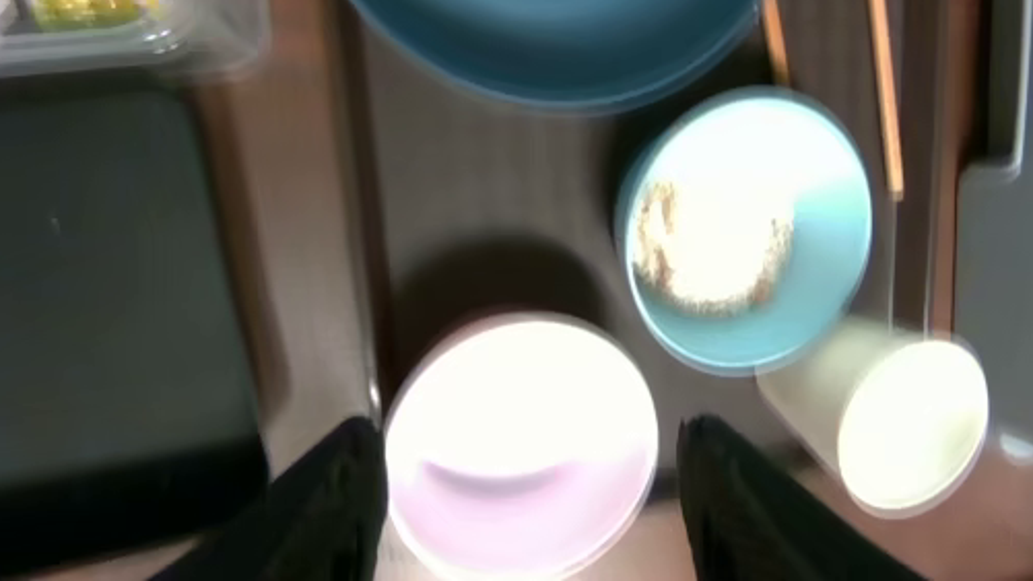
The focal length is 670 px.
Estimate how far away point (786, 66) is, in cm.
33.1
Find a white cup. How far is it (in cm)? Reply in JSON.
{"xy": [881, 396], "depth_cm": 27.2}
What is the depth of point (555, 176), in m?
0.315
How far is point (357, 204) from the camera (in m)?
0.296
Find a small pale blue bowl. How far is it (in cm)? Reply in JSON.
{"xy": [761, 124], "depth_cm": 30.5}
